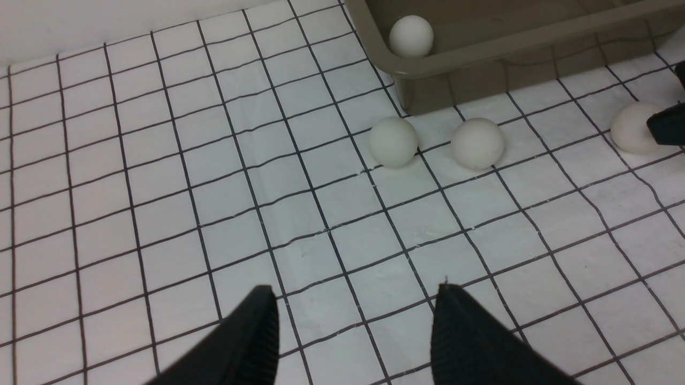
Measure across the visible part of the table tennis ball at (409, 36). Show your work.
Actual size: about 4.1 cm
Edge pixels: (389, 36), (433, 36)
Apparent size = 433 - 389 = 44 px
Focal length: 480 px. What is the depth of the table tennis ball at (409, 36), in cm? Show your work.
Distance = focal length * actual size / apparent size = 480 * 4.1 / 44 = 44.7 cm
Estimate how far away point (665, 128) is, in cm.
33.3
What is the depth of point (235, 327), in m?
0.093
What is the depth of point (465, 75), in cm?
37.8
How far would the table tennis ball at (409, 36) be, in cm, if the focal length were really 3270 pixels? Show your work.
Distance = focal length * actual size / apparent size = 3270 * 4.1 / 44 = 304.7 cm
